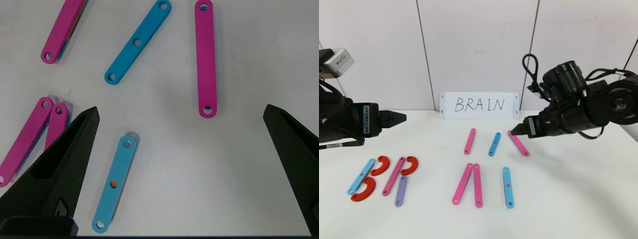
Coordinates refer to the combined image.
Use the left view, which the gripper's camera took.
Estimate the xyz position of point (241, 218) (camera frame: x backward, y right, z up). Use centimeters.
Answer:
(-24.0, 9.3, -11.2)

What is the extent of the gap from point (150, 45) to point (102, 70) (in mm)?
66

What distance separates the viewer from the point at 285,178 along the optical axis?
23.5 centimetres

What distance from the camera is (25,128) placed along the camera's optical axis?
0.270 meters

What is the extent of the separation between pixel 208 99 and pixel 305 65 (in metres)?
0.116

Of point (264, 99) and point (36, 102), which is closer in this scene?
point (264, 99)

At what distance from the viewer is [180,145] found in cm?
25.2

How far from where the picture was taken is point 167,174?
25.3 cm

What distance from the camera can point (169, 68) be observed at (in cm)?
25.7

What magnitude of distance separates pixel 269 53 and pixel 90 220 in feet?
0.952

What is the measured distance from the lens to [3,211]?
0.218ft

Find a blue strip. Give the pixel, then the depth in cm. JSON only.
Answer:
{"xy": [115, 184], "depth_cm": 25.4}

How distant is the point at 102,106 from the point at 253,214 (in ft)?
0.709

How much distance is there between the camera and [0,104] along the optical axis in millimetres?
286

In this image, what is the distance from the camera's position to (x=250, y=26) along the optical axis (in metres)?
0.245

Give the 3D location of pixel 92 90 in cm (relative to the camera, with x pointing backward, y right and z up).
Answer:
(-26.9, -8.3, 3.6)

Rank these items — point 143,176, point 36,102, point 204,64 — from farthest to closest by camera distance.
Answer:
point 36,102, point 143,176, point 204,64

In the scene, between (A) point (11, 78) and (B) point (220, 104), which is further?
(A) point (11, 78)
